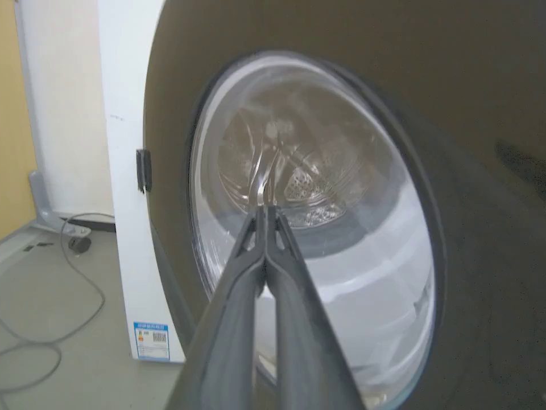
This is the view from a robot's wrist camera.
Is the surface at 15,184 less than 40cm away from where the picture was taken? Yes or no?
no
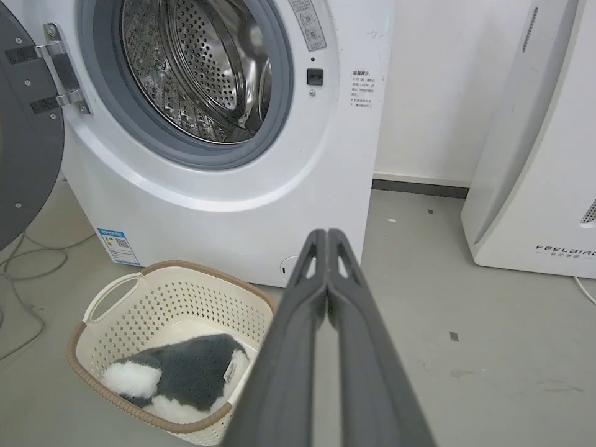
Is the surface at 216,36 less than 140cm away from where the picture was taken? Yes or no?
yes
